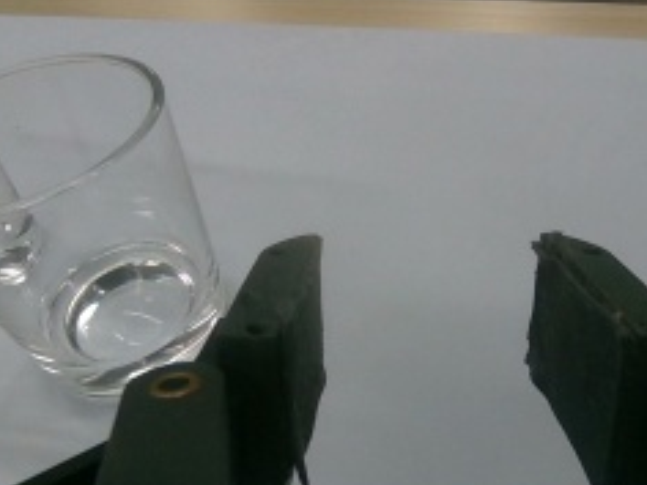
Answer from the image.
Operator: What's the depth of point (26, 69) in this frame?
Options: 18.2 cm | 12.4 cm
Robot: 18.2 cm
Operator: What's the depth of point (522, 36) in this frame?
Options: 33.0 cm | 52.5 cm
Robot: 33.0 cm
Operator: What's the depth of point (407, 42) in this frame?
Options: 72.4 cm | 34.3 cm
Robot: 34.3 cm
